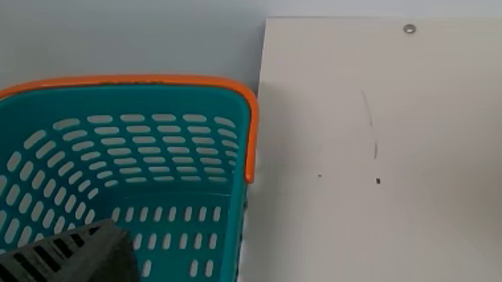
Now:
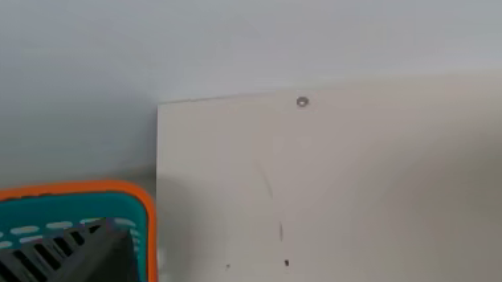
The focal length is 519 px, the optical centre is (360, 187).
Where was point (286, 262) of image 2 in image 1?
[377, 180]
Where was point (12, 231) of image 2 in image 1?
[121, 116]
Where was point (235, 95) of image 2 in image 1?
[343, 16]
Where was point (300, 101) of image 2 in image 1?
[407, 28]
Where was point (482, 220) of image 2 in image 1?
out of view
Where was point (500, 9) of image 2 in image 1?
out of view
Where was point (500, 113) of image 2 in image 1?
out of view
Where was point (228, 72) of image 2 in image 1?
out of view
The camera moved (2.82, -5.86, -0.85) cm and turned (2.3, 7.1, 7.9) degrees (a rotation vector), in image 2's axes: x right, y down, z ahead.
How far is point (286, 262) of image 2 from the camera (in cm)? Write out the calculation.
Match in image 1: (377, 180)
Lens distortion: small
Without the rotation = (377, 180) rotated by (-2.3, -7.1, -7.9) degrees = (313, 203)
Disparity in y = 203 - 262 = -59 px
Pixels from centre = 203 - 187 = 16 px
Depth = (focal length · move down - pixels from centre · move ahead) / disparity = (519 · (-5.86) - 16 · (-0.85)) / (-59) = (-3041.34 - (-13.6)) / (-59) = -3027.74 / (-59) = 51.3 cm
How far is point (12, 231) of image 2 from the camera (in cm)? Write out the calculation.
Match in image 1: (121, 116)
Lens distortion: small
Without the rotation = (121, 116) rotated by (-2.3, -7.1, -7.9) degrees = (32, 173)
Disparity in y = 173 - 231 = -58 px
Pixels from centre = 173 - 187 = -14 px
Depth = (focal length · move down - pixels from centre · move ahead) / disparity = (519 · (-5.86) - (-14) · (-0.85)) / (-58) = (-3041.34 - 11.9) / (-58) = -3053.24 / (-58) = 52.6 cm
